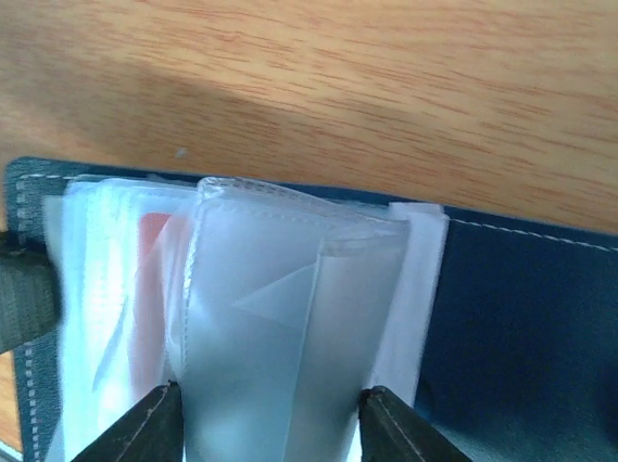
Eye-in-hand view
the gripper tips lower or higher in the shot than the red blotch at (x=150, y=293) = lower
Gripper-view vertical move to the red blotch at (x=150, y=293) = up
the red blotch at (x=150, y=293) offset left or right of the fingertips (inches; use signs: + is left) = 1.1
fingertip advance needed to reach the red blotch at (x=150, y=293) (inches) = 0.5
